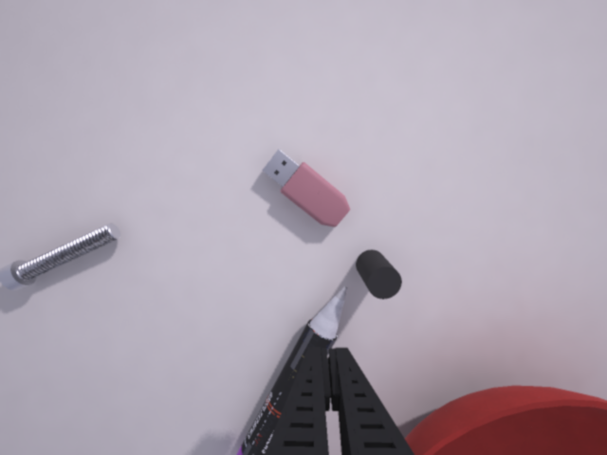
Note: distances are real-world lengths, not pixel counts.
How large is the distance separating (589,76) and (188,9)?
7.04 inches

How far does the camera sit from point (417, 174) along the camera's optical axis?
160 mm

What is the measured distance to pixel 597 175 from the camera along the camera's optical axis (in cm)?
16.5

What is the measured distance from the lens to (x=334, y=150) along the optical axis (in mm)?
155

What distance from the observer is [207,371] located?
17.8 cm

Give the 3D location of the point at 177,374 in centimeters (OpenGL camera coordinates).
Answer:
(-6.6, -7.7, -17.8)

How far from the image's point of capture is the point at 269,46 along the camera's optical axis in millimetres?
144

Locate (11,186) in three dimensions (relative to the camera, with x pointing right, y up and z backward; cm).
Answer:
(-13.0, 1.8, -15.1)

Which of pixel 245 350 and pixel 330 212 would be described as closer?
pixel 330 212

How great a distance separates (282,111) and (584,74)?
0.138 metres

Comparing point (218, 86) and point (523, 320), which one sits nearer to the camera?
point (218, 86)

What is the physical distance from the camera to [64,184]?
0.152 metres

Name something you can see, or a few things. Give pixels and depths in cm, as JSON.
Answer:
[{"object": "bolt", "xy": [57, 257], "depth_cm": 15.0}, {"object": "cap", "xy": [378, 274], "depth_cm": 14.4}, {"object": "plug", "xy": [307, 190], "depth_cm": 15.1}, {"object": "marker", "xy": [275, 402], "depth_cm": 16.8}]

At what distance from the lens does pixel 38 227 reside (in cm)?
15.6

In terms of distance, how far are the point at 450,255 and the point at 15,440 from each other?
0.819 ft

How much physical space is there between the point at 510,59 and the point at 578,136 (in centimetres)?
5.0

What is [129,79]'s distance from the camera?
14.4 cm
